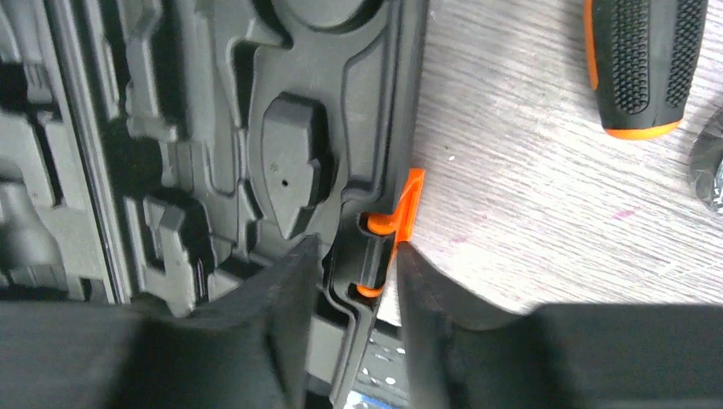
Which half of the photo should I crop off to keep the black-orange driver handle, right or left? left
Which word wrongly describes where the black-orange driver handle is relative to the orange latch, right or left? left
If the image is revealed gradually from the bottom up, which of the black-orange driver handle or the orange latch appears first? the orange latch
